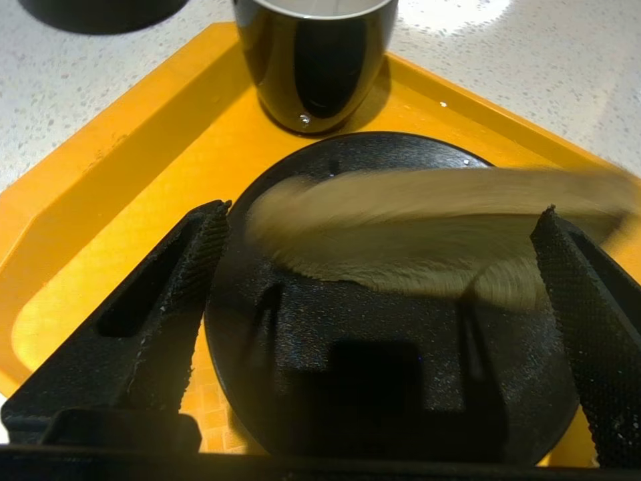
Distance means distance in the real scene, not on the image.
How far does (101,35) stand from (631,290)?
36.1cm

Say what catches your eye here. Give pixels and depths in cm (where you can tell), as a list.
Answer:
- yellow tray (112, 201): 25.1 cm
- bread (432, 228)
- black plate (338, 150): 25.8 cm
- black mug (315, 61): 22.1 cm

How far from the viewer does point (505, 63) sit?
333mm

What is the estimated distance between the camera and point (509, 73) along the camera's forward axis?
32.8cm

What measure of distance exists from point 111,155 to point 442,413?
22.1cm

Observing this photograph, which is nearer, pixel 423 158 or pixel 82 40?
pixel 423 158

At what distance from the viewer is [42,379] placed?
2.84 inches

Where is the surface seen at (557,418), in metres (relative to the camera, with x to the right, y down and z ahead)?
(0.115, 0.086, 0.202)

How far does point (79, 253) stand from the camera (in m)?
0.24

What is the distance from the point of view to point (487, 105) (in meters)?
0.29

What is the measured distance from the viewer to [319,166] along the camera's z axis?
0.837ft

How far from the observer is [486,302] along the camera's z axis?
23.0 cm

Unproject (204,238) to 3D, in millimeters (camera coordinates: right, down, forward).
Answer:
(-29, 0, 111)

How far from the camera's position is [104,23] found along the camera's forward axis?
0.31 meters

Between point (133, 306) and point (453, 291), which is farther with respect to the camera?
point (453, 291)

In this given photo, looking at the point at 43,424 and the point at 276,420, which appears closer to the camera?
the point at 43,424

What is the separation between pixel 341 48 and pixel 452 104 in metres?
0.12

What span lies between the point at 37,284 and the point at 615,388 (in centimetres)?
25.4
